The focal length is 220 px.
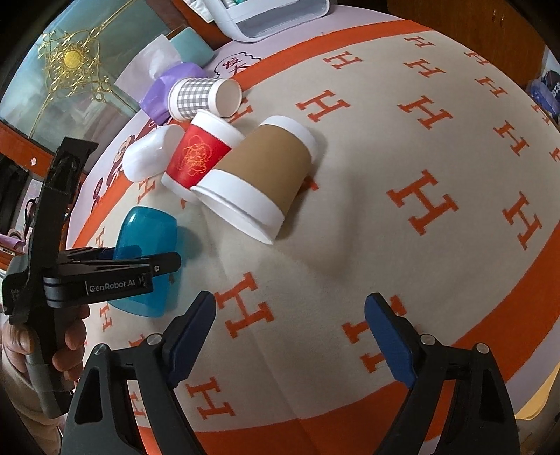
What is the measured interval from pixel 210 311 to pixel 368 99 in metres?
0.263

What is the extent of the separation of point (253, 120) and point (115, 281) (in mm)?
239

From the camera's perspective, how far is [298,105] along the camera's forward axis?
0.754ft

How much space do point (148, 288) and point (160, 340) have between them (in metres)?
0.093

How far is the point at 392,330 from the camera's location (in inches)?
3.11

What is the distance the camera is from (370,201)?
0.172 meters

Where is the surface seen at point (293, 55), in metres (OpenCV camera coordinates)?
(0.007, -0.327, 0.276)

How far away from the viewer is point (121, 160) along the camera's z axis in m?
0.381

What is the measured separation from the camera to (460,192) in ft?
0.478

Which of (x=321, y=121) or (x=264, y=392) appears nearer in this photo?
(x=264, y=392)

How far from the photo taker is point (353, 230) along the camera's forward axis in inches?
6.71

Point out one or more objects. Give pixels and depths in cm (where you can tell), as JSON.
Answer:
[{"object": "white plastic rack", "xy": [269, 13]}, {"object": "cup", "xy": [147, 238], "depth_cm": 18.8}, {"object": "cloth", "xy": [368, 228], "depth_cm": 16.7}]

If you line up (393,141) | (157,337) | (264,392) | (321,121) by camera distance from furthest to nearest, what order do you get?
(321,121) → (393,141) → (264,392) → (157,337)

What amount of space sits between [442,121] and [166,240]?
1.088 feet

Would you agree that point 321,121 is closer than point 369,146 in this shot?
No

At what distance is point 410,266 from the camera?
14.8cm

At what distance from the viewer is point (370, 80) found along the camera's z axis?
20.9 cm

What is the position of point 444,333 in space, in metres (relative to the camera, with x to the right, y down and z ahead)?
(0.121, 0.073, 0.124)
